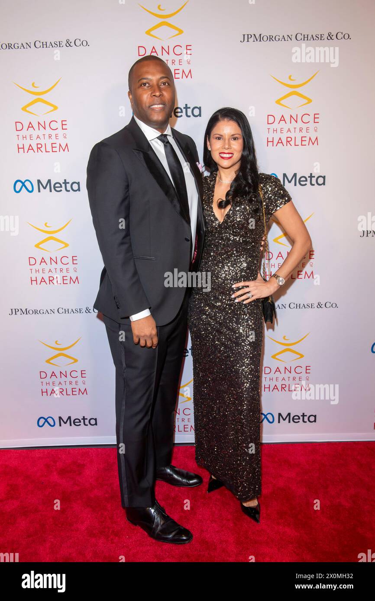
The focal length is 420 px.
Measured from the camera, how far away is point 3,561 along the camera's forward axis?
1.93 metres

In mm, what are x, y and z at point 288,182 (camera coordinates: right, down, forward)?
(590, -694, 2453)

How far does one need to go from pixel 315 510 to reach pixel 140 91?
2.23 meters

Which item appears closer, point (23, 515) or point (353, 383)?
point (23, 515)

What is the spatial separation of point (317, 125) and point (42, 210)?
1.68 metres

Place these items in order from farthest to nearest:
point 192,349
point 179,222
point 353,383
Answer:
1. point 353,383
2. point 192,349
3. point 179,222

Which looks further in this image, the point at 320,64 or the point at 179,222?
the point at 320,64

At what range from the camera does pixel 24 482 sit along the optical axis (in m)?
2.47

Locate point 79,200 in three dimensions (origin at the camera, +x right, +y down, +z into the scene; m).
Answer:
(-0.64, -0.59, 2.48)

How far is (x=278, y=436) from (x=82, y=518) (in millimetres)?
1358

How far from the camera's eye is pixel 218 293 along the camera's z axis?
2043 mm

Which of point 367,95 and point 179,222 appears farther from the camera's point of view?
point 367,95

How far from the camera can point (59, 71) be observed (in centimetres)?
232

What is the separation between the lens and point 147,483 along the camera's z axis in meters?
2.06

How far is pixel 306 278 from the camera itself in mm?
2607

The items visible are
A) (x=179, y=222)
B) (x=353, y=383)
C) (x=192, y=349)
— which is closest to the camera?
(x=179, y=222)

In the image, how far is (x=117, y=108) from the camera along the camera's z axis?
2344 mm

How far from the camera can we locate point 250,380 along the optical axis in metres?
2.04

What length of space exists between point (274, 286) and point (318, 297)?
0.63 metres

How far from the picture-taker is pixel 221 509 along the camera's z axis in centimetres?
220

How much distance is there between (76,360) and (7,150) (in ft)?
4.39

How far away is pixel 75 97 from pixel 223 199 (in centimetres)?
108

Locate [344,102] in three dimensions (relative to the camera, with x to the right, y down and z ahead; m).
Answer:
(0.89, -1.11, 2.36)
